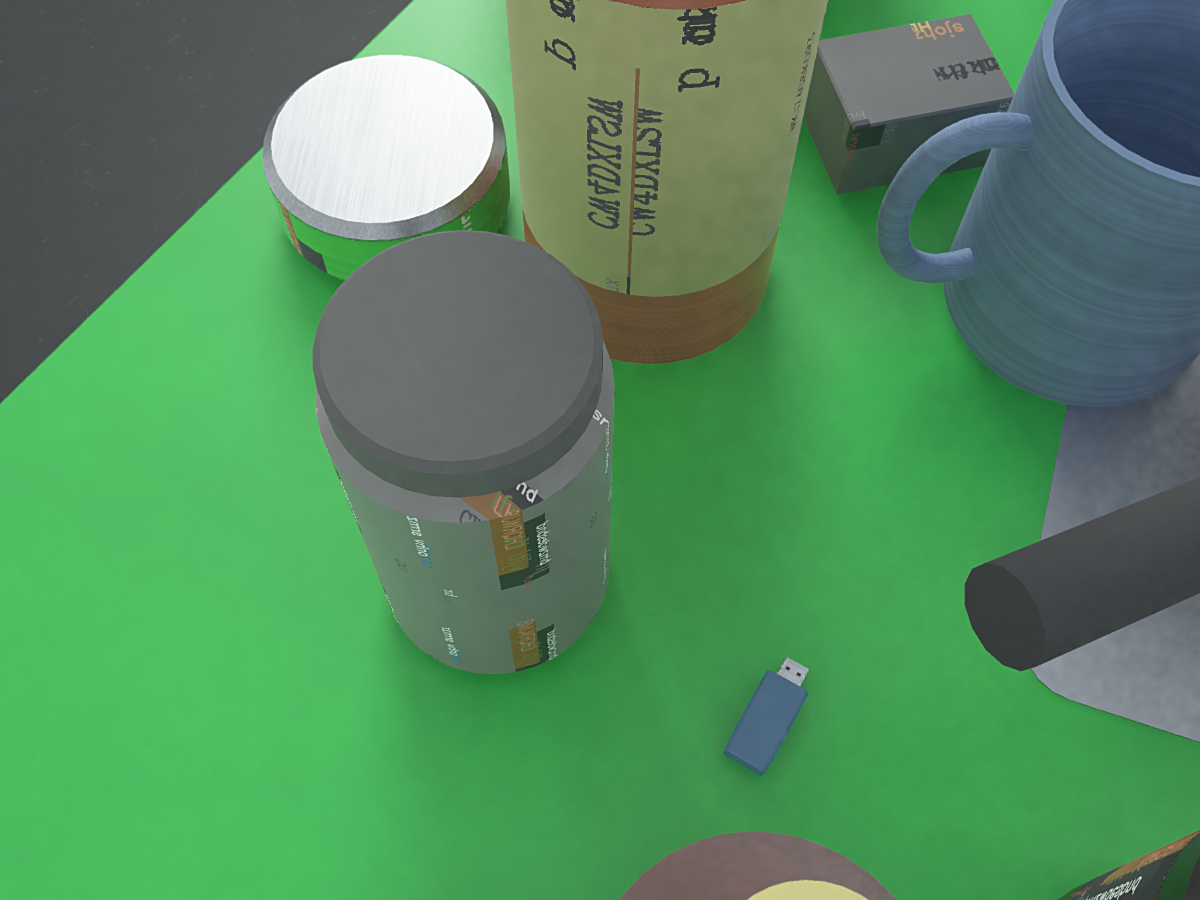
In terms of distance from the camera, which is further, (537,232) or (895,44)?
(895,44)

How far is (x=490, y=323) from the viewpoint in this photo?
27.2 cm

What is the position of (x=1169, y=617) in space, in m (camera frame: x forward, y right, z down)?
(0.380, 0.177, 0.052)

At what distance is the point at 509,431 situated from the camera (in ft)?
0.85

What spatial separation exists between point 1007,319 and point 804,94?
0.11 metres

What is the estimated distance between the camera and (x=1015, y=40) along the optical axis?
49.8 cm

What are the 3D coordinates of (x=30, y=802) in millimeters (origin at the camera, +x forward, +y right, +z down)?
(352, -164, 101)

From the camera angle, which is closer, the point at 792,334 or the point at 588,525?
the point at 588,525

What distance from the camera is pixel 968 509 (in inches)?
15.65

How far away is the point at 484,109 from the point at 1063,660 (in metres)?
0.27

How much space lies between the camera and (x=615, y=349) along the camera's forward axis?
41.9 cm

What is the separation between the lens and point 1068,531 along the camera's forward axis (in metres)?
0.24

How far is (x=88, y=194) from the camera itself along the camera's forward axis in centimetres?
144.0

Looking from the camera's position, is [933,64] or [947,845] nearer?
[947,845]

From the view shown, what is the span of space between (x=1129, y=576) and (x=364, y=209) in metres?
0.27

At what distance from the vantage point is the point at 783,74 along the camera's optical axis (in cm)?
32.1

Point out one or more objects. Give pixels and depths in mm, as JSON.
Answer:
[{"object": "box", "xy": [899, 96], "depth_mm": 435}, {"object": "can", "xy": [384, 159], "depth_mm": 421}]

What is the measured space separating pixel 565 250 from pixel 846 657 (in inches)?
6.02
